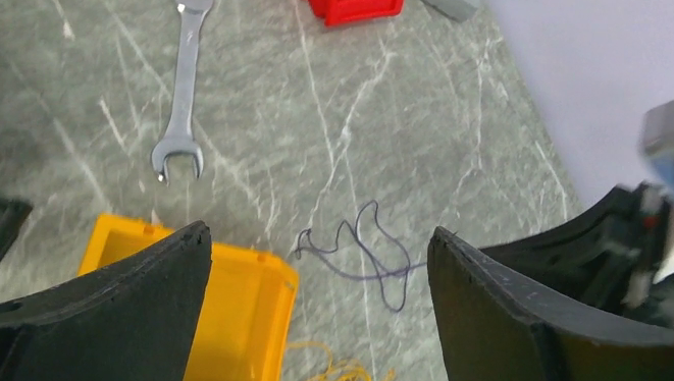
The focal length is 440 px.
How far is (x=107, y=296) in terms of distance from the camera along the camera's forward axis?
84 mm

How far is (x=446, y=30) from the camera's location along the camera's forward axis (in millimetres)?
646

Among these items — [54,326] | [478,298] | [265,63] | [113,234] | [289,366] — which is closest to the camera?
[54,326]

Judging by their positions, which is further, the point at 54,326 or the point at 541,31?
the point at 541,31

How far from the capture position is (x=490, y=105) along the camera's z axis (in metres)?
0.66

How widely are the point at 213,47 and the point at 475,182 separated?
379 millimetres

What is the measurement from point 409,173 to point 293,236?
17.9 cm

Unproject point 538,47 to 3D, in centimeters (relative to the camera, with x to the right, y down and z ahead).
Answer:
(32.9, -23.3, 70.7)

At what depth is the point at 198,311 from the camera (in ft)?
0.45

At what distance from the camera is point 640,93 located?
0.62m

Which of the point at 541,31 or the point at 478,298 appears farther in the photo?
the point at 541,31

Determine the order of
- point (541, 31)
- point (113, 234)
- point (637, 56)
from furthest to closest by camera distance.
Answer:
point (541, 31) → point (637, 56) → point (113, 234)

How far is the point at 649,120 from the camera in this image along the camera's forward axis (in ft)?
0.69

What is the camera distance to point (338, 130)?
1.689ft

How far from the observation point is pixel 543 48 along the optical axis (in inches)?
27.65

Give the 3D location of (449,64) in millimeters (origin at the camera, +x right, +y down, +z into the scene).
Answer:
(162, -183, 633)

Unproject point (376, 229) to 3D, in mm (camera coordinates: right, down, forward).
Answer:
(46, 45, 511)

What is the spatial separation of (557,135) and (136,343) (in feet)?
2.49

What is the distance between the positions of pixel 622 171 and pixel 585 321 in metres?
0.73

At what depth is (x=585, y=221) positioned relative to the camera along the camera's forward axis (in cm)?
25.5

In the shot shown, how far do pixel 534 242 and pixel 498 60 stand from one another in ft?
1.62

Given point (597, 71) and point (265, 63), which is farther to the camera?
point (597, 71)

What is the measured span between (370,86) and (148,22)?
0.26 metres
